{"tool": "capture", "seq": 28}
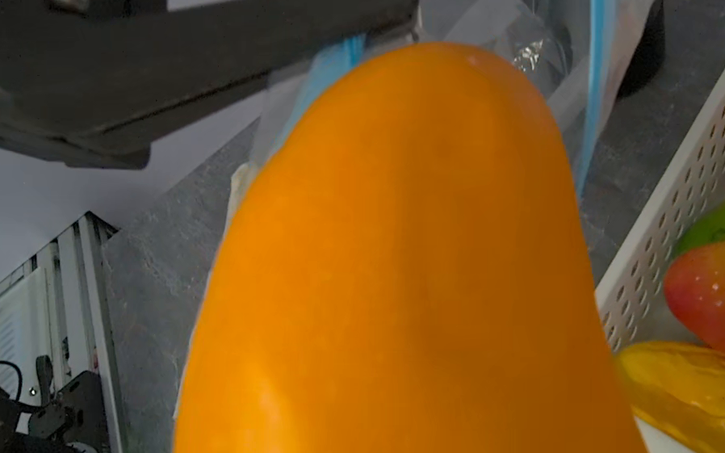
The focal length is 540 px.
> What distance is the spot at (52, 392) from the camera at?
53.1 centimeters.
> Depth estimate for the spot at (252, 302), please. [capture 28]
6.5 centimeters.
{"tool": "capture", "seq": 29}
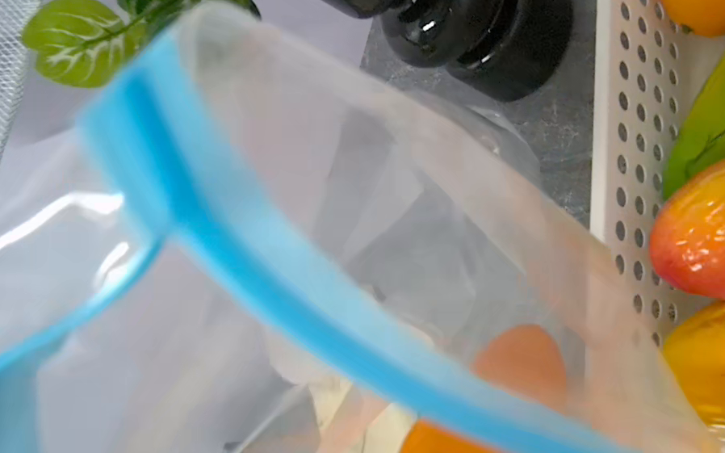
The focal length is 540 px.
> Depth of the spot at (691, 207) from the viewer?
18.6 centimeters.
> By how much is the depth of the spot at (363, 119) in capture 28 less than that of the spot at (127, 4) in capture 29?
20.1 centimeters.
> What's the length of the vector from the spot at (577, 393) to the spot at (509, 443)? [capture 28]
1.2 centimeters.
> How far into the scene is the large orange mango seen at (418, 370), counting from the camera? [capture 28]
5.9 centimeters.
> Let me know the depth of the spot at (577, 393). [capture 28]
6.3 centimeters.
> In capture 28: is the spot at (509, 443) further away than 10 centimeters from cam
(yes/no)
No.
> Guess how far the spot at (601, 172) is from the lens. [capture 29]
22.9 centimeters.
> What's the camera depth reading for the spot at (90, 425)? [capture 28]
48.6 centimeters.
